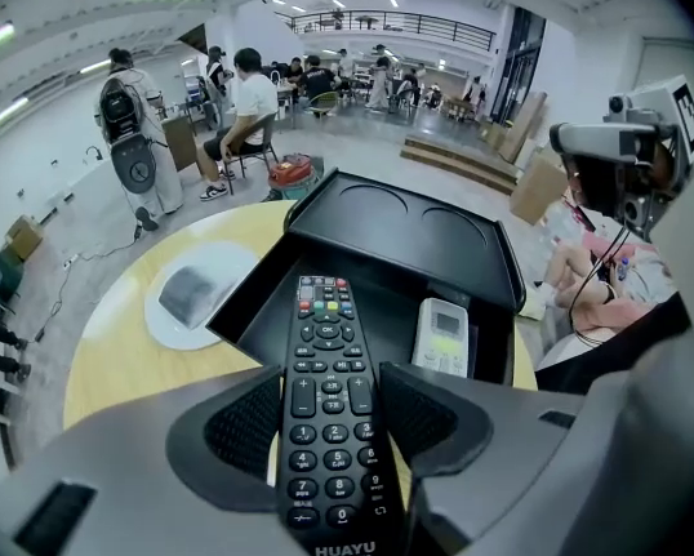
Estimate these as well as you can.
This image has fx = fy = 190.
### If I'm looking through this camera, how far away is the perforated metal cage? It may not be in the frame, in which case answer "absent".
absent

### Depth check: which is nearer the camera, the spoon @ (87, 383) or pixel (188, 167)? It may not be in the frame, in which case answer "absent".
absent

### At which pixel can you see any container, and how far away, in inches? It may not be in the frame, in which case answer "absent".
(363, 306), 8.0 inches

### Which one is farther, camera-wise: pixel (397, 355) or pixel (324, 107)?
Pixel (324, 107).

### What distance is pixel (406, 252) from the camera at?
7.1 inches.

